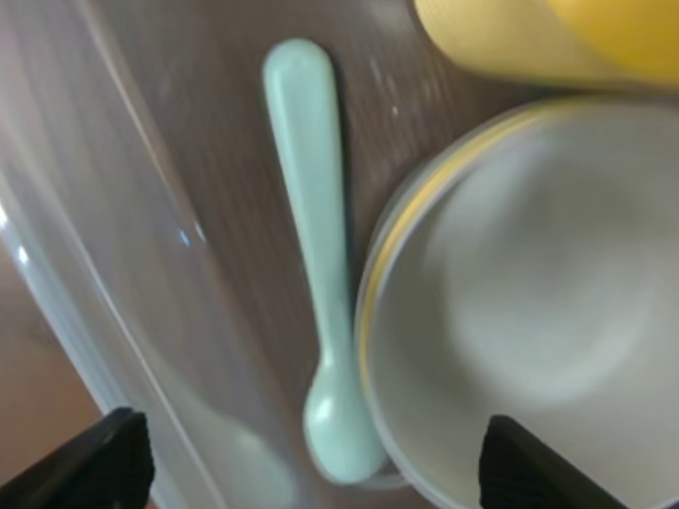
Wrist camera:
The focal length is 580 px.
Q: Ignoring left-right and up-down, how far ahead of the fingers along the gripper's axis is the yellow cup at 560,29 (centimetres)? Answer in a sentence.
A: Projected onto the approach axis, the distance from the fingertips to the yellow cup at 560,29 comes to 3.6 centimetres.
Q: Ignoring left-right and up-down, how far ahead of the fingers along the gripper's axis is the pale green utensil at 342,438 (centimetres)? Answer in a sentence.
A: Projected onto the approach axis, the distance from the fingertips to the pale green utensil at 342,438 comes to 9.3 centimetres.
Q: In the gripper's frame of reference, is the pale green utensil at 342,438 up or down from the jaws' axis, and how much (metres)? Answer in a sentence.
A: For the arm to point straight at the pale green utensil at 342,438, its up/down shift in the end effector's frame is 0.081 metres down.
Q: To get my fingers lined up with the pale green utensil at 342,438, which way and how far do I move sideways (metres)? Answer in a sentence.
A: The left/right displacement of the pale green utensil at 342,438 relative to the tool tip is 0.012 metres right.
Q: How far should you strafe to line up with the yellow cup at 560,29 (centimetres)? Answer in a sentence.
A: The lateral shift required before the jaws line up with the yellow cup at 560,29 is 4.4 centimetres right.
